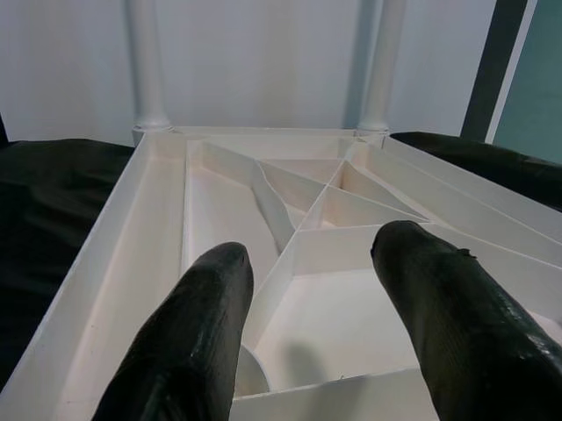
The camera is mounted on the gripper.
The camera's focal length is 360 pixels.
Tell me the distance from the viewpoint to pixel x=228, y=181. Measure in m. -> Around 0.390 meters
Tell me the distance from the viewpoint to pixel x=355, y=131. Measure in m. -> Around 0.554 meters
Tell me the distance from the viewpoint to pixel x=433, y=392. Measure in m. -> Around 0.070 meters
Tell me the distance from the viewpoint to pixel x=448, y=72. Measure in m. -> Around 0.628 meters
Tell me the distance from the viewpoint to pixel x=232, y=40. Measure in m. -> Around 0.498 meters
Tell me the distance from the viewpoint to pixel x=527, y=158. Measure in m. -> Around 0.459 meters
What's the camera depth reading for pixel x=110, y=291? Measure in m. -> Around 0.205 meters
